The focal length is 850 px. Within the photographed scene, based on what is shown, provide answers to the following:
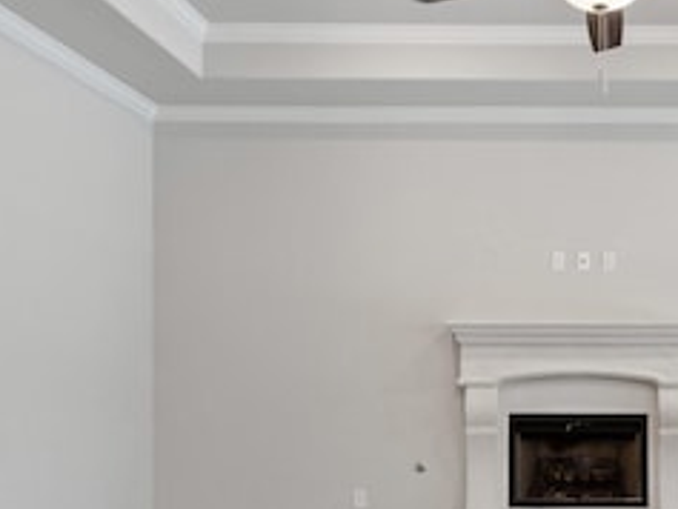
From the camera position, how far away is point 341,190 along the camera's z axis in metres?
5.82

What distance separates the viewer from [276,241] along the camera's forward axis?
5.89 metres

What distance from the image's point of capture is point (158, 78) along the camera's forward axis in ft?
18.0

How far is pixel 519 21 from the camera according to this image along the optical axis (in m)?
4.83

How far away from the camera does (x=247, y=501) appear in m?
5.70

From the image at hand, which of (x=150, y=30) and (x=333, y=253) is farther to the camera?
(x=333, y=253)

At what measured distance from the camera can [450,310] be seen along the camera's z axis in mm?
5543

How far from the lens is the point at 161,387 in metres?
5.92

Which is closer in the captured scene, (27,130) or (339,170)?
(27,130)

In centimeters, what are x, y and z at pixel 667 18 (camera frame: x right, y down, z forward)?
(181, -132, 460)

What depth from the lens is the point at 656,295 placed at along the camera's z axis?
5233 millimetres

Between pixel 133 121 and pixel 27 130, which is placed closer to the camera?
pixel 27 130

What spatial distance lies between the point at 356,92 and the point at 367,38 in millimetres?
378

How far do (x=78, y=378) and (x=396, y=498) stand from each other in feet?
6.40

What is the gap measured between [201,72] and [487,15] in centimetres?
169

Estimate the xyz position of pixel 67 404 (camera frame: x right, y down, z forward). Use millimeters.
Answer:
(-1401, 839, 5091)

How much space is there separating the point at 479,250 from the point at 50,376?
2532 millimetres

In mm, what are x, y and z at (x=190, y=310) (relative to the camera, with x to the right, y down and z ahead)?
(-901, 386, 5965)

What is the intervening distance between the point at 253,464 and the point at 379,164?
2107mm

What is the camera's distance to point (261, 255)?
5.89 m

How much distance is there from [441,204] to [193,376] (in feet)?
6.41
